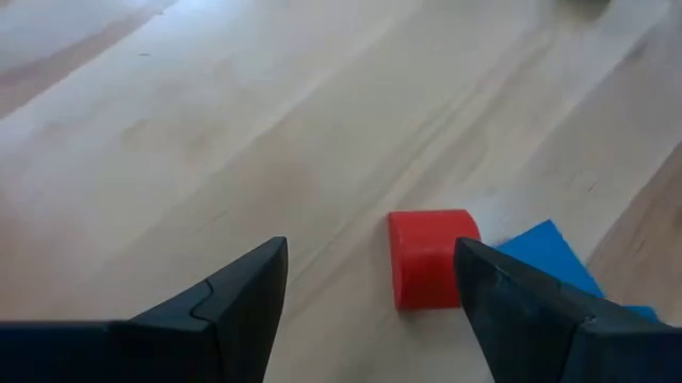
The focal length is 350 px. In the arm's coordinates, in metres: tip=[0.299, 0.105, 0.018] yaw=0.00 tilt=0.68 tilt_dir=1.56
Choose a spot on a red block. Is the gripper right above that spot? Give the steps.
Red block: pixel (431, 256)
Spot straight below the gripper: (368, 267)
Offset right in the image: about 0.021 m
Offset up in the image: about 0.001 m
Image right, in the arm's axes = (cos(yaw), sin(yaw)) = (cos(0.00), sin(0.00)) = (1.000, 0.000)
Image up, in the arm's axes = (-sin(yaw), cos(yaw)) = (0.000, 1.000)
Move = offset right * image right + offset up * image up = 0.021 * (1.000, 0.000) + 0.001 * (0.000, 1.000) = (0.021, 0.001) m
Target = tip + move = (0.299, 0.105) + (0.021, 0.001) = (0.320, 0.106) m
Length of the move = sqrt(0.021^2 + 0.001^2) = 0.021 m
Lined up (within 0.02 m)? 0.021 >= 0.02, so no
